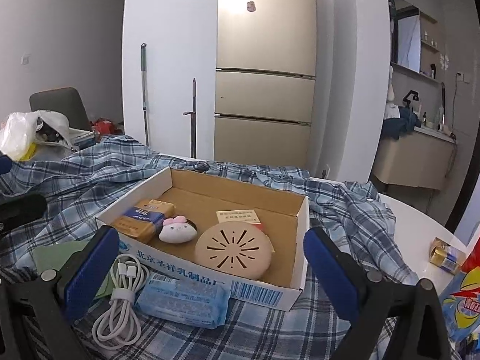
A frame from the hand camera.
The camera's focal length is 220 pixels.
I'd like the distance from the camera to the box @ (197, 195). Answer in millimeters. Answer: approx. 381 millimeters
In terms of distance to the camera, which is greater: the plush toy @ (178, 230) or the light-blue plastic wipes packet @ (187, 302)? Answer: the plush toy
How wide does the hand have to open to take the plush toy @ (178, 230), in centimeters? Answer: approx. 4.6 centimeters
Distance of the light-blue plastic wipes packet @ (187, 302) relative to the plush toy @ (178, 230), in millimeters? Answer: approx. 103 millimeters
